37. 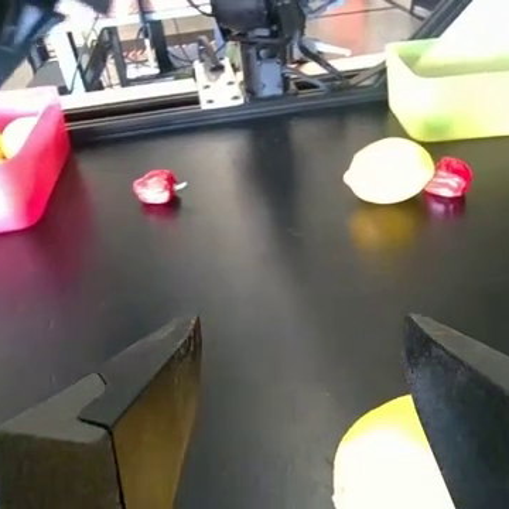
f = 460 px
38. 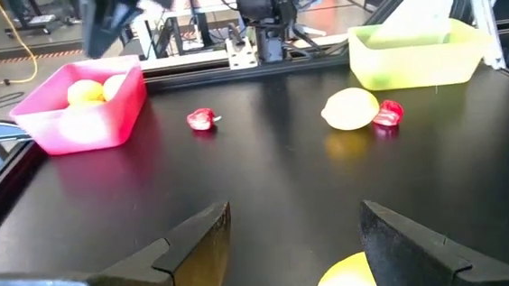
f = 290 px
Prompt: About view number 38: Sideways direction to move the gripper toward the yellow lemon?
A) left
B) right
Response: B

